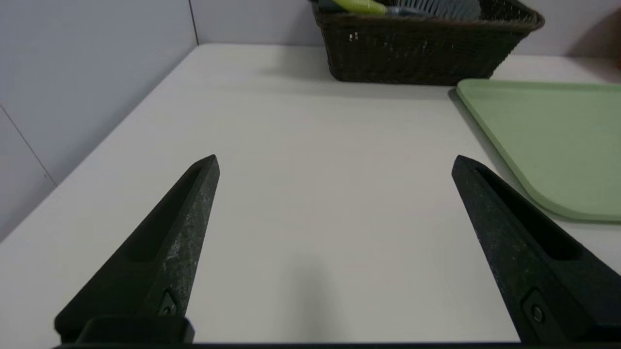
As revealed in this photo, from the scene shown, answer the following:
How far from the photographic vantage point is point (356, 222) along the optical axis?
0.254 metres

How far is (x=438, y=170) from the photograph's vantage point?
11.94 inches

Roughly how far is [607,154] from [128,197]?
475 mm

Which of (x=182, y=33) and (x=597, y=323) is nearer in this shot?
(x=597, y=323)

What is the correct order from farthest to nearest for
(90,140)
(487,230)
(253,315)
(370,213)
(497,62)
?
(497,62)
(90,140)
(370,213)
(253,315)
(487,230)

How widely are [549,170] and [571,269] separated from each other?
0.294m

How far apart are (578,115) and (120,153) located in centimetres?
53.6

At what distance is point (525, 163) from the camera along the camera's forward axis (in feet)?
1.021

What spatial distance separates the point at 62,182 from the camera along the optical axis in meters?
0.288

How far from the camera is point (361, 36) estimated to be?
40.5cm

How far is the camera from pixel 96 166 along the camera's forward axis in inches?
12.11

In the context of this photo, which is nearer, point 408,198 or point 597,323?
point 597,323

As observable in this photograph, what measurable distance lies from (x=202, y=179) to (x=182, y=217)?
0.065 ft

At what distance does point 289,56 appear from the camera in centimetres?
53.4

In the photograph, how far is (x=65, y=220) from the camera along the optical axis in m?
0.254

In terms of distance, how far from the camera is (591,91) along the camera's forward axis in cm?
44.0

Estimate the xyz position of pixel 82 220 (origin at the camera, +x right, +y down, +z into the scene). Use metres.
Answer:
(-0.185, 0.039, 0.255)

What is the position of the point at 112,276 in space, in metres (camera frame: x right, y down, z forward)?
(-0.043, 0.023, 0.069)

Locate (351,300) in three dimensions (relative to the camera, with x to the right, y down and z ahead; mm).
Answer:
(28, 84, 204)

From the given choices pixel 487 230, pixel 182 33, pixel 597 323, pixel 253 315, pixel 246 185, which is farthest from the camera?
pixel 182 33

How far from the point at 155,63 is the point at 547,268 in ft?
1.675

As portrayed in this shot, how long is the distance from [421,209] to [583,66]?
50.6cm

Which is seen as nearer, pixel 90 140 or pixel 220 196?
pixel 220 196
